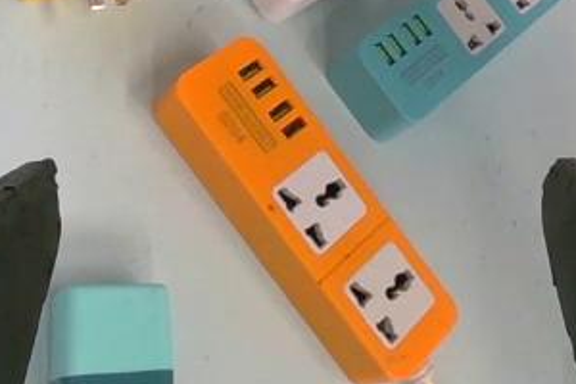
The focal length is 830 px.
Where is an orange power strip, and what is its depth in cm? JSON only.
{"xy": [335, 233], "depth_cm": 35.0}
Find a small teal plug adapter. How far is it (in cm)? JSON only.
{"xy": [110, 348], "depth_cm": 29.4}
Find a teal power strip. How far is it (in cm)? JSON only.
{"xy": [450, 29], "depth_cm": 42.5}
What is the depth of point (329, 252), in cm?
34.6
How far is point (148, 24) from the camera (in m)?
0.381
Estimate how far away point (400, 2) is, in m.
0.458
